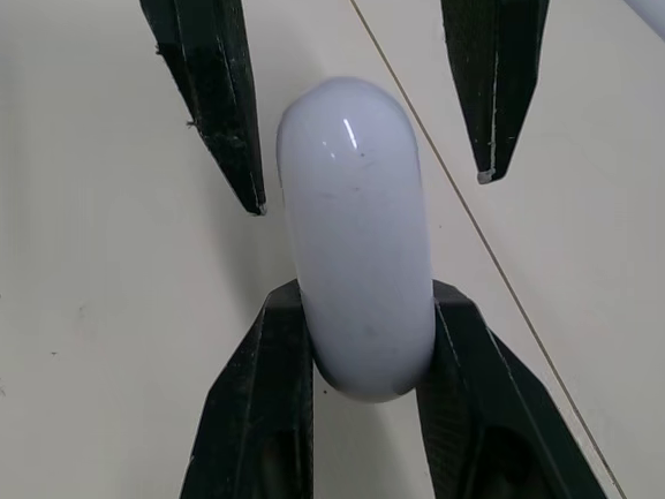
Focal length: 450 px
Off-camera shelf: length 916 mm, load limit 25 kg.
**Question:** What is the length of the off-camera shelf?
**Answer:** The off-camera shelf is 916 mm long.

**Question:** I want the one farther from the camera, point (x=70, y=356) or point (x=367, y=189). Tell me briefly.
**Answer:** Point (x=70, y=356), by depth.

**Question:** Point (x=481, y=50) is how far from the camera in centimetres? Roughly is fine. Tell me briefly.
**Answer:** Depth: 8 cm.

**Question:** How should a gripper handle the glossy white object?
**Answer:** Hold it gently but securely by its sides, since its smooth surface could slip or get scratched.

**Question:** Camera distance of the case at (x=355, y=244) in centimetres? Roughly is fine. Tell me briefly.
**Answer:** Looks like 7 cm.

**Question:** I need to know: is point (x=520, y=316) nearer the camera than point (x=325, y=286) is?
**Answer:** Nope.

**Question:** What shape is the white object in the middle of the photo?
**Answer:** It is an elongated, rounded shape like a capsule or pill.

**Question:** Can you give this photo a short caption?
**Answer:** Glossy white object between black gripper fingers

